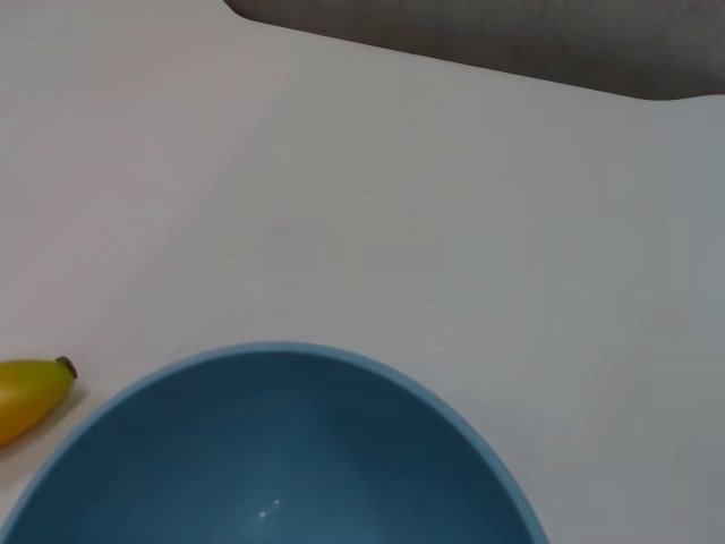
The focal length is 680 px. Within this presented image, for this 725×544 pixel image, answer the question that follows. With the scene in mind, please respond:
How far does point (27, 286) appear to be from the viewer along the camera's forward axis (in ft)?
1.227

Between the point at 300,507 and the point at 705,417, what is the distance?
0.614ft

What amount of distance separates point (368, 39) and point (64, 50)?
0.232 meters

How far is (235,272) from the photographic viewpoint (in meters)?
0.376

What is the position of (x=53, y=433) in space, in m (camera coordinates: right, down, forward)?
(-0.147, 0.074, 0.323)

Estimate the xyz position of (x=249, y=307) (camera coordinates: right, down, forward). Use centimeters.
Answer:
(-6.3, 1.8, 36.0)

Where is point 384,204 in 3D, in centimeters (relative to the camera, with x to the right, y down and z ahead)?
(0.8, -4.1, 40.4)

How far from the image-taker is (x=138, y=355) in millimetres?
346

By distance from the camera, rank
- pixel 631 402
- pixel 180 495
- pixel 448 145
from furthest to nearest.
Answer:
pixel 448 145, pixel 631 402, pixel 180 495

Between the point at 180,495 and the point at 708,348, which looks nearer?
the point at 180,495

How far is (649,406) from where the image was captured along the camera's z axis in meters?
0.319

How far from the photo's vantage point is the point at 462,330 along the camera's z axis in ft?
1.141

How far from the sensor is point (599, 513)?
29.0 centimetres

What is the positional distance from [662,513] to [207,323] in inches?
9.01

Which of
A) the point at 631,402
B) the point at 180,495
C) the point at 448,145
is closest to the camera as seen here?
the point at 180,495

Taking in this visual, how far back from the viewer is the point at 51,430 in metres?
0.324

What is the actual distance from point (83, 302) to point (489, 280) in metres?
0.217

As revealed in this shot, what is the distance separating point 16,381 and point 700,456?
305mm

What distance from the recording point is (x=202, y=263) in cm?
38.1

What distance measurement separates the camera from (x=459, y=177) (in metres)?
0.415

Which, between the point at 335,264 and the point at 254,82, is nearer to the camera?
the point at 335,264

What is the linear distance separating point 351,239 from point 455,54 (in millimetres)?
219

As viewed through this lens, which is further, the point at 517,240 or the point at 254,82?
the point at 254,82
